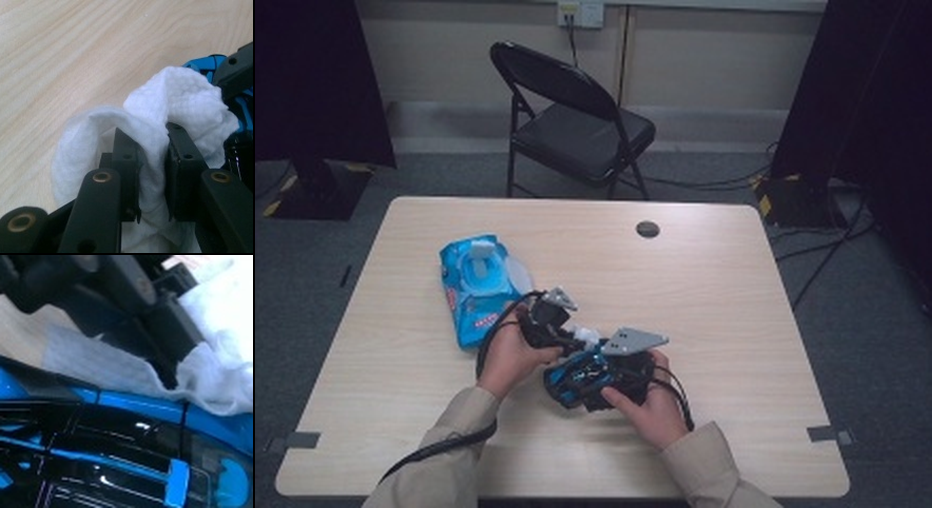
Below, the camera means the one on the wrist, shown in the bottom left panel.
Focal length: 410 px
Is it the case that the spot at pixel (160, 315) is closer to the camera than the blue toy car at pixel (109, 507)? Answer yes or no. no
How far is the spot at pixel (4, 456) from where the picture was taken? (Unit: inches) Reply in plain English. The depth of the spot at pixel (4, 456) is 3.6 inches.
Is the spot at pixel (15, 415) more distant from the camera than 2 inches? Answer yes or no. yes
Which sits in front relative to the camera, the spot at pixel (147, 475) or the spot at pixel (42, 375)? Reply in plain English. Of the spot at pixel (147, 475) and the spot at pixel (42, 375), the shallower in depth is the spot at pixel (147, 475).
